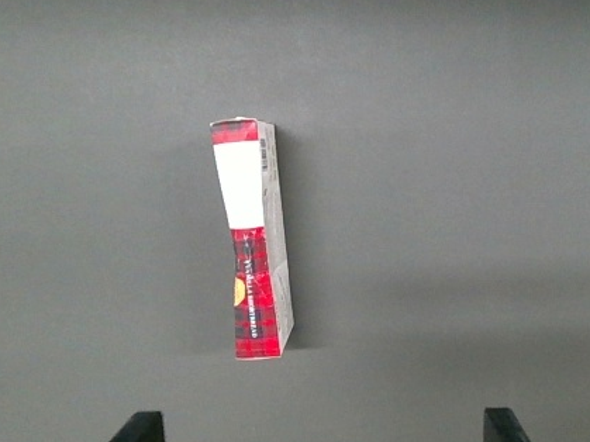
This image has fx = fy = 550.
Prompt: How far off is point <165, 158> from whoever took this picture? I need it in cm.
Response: 53.9

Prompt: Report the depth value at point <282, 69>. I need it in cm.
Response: 51.4

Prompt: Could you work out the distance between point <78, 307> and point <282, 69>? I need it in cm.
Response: 31.2

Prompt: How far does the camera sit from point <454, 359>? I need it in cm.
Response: 54.1

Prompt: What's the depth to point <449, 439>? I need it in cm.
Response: 55.8

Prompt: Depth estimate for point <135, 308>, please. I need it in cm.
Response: 56.8

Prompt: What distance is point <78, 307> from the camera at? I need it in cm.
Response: 57.4

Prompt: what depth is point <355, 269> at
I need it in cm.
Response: 53.7

